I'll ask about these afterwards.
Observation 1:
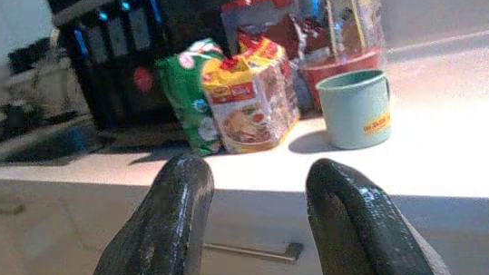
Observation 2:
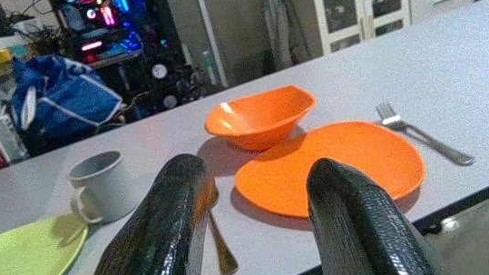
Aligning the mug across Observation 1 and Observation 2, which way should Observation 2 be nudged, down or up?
Up
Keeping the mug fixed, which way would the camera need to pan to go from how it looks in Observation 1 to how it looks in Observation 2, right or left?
Right
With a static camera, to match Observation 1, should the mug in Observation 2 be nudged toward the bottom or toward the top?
Toward the top
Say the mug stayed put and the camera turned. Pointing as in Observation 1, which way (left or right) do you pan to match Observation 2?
Right
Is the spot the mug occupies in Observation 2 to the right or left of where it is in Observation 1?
Left
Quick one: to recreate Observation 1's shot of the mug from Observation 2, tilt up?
No
